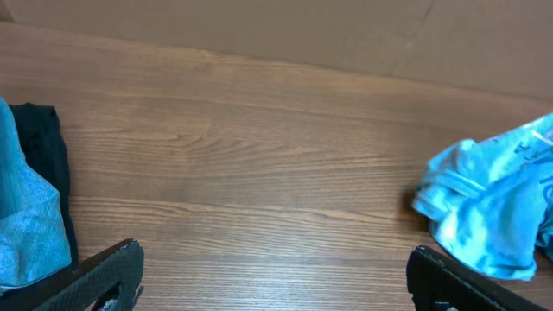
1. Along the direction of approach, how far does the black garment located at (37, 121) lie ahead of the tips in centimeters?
About 26.6 cm, forward only.
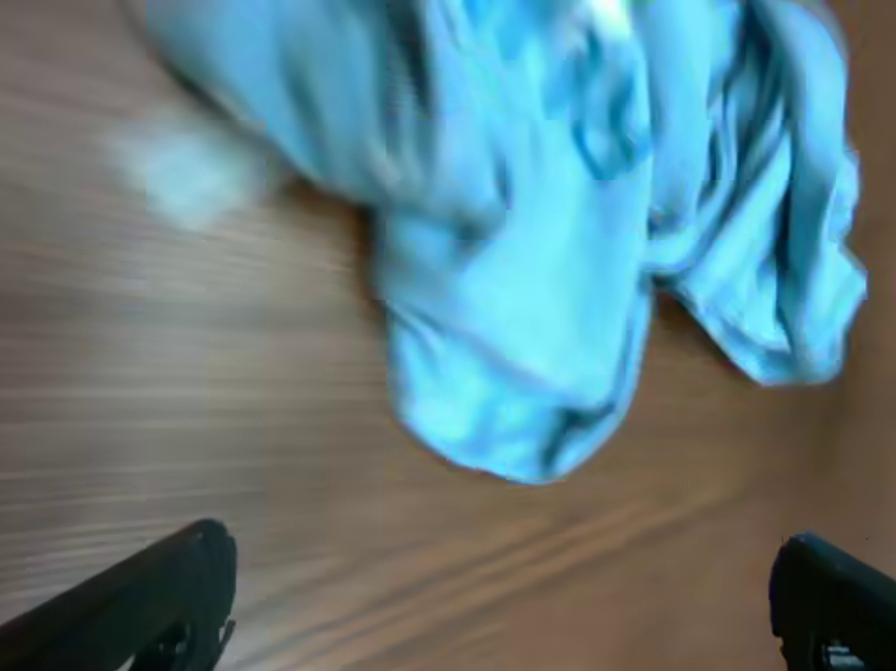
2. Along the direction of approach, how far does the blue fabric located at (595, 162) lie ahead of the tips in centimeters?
About 18.2 cm, forward only.
